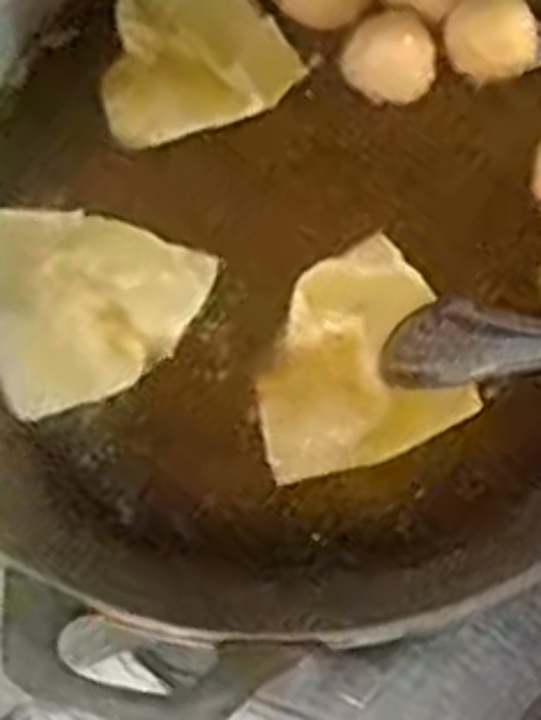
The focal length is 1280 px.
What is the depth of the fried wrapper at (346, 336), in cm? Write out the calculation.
Endpoints: (273, 480), (476, 388)
Physical size ≈ 11.6 cm
Size in pixels = √((476 − 273)² + (480 − 388)²) = 223 px
Depth = focal length × physical size / size in pixels = 1280 × 11.6 / 223 = 66.6 cm
